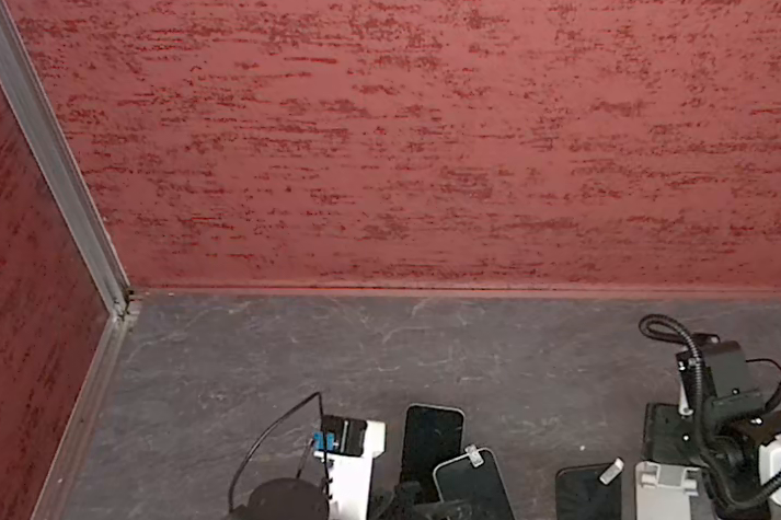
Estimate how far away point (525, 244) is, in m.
1.191
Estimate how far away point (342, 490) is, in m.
0.646
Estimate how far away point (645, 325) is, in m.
0.784
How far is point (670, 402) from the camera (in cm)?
111.2
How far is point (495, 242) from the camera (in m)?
1.184
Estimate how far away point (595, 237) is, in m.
1.170
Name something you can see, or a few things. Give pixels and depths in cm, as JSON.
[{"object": "middle black phone with tag", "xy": [592, 498], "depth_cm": 85.5}, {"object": "back black phone", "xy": [429, 434], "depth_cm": 94.4}, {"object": "tilted black phone with tag", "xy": [473, 485], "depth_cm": 85.9}]
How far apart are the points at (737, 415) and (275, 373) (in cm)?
65.9
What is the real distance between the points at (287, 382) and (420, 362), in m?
0.191
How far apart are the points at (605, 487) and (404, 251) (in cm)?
52.8
